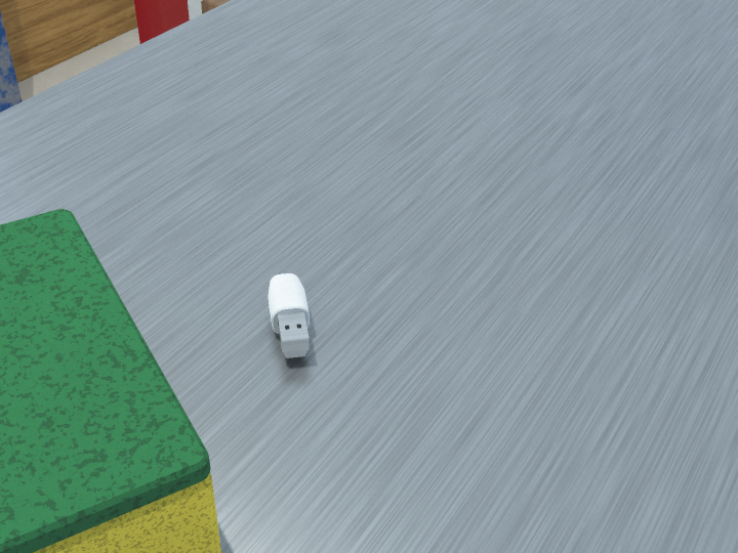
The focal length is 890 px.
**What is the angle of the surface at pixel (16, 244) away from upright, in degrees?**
around 90°

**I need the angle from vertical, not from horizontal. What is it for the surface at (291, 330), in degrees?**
around 90°

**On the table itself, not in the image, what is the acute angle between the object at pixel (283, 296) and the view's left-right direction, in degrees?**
around 79°

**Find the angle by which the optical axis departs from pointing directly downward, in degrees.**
around 51°

